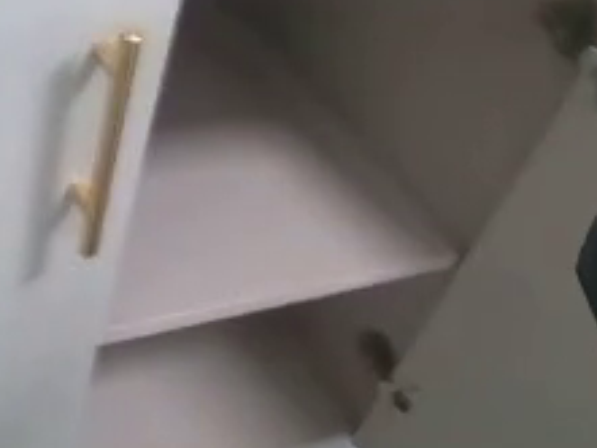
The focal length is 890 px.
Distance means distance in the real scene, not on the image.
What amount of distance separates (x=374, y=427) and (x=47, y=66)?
0.672 metres

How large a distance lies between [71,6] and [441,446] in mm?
651

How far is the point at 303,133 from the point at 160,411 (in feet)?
1.103

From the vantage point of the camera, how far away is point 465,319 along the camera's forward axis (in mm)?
872

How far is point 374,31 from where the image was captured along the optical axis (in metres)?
0.921

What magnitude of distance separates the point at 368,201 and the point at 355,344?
200mm

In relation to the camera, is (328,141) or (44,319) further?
(328,141)

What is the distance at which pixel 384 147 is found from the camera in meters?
0.936

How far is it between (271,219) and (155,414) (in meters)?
0.276

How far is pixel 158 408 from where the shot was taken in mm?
945

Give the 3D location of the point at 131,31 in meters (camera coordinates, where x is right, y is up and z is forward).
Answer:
(-0.087, 0.098, 0.454)

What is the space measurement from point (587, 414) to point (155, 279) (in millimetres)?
390

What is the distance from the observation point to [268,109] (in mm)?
939

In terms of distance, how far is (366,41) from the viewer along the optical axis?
36.84 inches

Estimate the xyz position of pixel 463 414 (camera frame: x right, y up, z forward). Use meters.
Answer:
(0.162, -0.192, 0.894)

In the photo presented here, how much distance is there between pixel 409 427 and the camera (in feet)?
3.138

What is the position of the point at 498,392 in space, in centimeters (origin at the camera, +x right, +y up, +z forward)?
(18.7, -16.2, 85.4)

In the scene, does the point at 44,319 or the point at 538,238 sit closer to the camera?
the point at 44,319

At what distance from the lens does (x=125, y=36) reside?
0.432 m

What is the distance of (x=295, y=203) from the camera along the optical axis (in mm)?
849
